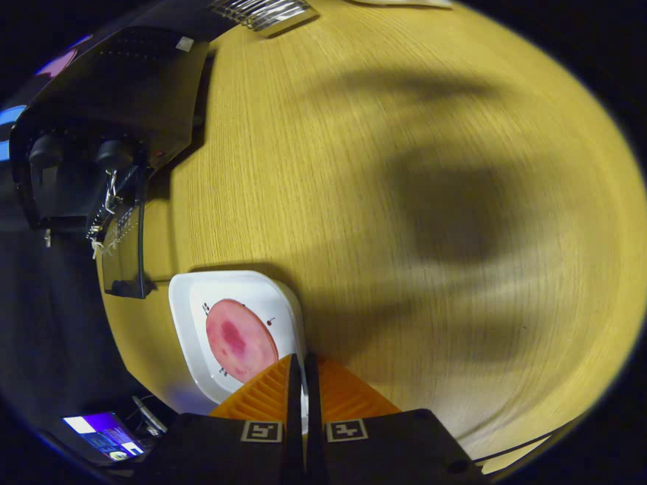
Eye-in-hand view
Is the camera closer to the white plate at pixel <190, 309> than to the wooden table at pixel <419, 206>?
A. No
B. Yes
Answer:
A
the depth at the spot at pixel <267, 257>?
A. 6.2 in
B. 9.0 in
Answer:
A
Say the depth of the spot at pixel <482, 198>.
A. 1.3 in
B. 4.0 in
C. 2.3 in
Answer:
B
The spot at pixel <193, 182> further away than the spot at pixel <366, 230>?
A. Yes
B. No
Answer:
A
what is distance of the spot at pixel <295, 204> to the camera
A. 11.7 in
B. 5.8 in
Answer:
B
